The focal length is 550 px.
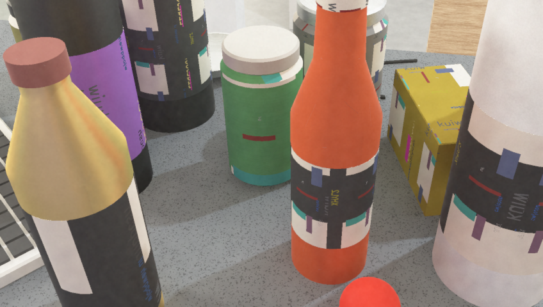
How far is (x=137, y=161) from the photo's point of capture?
49.5 centimetres

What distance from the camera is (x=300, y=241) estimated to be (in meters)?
0.411

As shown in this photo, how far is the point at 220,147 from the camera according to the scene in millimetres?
565

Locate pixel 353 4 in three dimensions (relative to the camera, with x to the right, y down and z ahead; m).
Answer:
(0.045, -0.081, 0.302)

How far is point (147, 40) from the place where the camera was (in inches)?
20.55

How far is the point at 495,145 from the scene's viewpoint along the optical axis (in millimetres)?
329

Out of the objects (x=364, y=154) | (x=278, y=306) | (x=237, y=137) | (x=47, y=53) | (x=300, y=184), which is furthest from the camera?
(x=237, y=137)

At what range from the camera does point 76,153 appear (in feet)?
0.955

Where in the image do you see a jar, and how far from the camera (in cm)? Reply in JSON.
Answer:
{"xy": [260, 101], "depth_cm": 45.1}

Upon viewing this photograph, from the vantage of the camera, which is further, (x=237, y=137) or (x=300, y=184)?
(x=237, y=137)

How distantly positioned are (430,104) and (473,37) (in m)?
1.876

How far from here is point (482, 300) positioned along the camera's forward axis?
1.313 ft

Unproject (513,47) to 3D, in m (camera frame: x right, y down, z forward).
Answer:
(0.128, -0.056, 0.294)

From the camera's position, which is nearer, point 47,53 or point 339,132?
point 47,53

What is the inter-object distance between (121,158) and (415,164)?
276 mm

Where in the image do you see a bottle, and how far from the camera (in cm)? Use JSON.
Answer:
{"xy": [77, 185], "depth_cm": 29.3}

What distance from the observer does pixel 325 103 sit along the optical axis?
33.4 centimetres

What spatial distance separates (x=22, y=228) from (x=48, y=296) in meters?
0.072

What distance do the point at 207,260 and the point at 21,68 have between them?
9.07 inches
